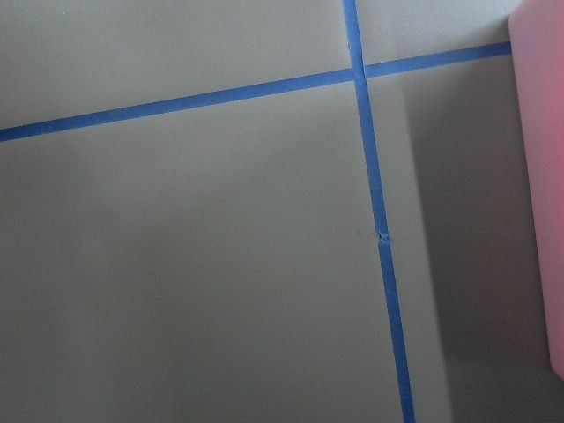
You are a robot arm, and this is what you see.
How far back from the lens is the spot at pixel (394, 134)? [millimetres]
I'd estimate 330 mm.
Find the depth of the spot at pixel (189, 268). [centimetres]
I'd estimate 34.4 cm.
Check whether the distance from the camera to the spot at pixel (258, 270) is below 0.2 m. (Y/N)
N
